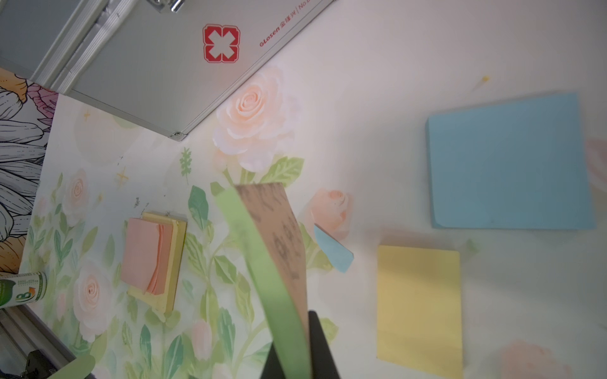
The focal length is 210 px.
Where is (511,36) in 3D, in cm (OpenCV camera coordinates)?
(15.5, -11.0, 15.4)

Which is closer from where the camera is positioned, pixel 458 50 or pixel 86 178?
pixel 458 50

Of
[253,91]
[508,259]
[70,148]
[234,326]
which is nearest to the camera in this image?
[508,259]

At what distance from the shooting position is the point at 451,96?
0.544ft

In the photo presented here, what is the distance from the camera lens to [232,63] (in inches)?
8.92

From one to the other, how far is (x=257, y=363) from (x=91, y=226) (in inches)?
14.26

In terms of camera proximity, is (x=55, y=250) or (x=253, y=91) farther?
(x=55, y=250)

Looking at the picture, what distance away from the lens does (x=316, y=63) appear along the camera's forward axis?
21.8 centimetres

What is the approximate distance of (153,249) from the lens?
253 millimetres

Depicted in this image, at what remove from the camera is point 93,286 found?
13.31 inches

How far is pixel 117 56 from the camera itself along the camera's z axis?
0.581 ft

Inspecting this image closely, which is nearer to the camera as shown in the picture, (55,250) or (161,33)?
(161,33)

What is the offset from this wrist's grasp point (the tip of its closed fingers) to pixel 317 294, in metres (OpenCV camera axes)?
(0.017, 0.030, 0.095)

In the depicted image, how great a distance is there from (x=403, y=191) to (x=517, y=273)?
0.279ft

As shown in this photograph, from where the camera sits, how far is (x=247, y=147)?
24.2 centimetres

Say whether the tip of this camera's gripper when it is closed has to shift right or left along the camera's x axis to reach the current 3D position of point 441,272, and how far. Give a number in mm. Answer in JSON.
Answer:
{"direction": "right", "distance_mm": 100}

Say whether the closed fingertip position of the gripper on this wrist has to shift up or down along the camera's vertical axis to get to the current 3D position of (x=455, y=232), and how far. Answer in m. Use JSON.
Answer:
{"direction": "up", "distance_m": 0.027}

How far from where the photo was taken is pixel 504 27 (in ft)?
0.51

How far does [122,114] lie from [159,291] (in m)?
0.19

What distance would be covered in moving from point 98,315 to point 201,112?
330 mm

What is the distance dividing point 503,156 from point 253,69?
24.0cm

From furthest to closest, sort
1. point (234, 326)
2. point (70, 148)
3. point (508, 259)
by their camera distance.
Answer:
point (70, 148) > point (234, 326) > point (508, 259)

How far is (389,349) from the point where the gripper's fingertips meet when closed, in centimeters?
10.6

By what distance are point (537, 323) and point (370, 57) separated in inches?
8.73

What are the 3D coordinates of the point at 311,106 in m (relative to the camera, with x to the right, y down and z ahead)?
(0.013, -0.087, 0.215)

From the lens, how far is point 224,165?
25.3 centimetres

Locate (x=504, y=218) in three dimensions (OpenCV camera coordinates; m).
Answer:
(0.133, 0.012, 0.137)
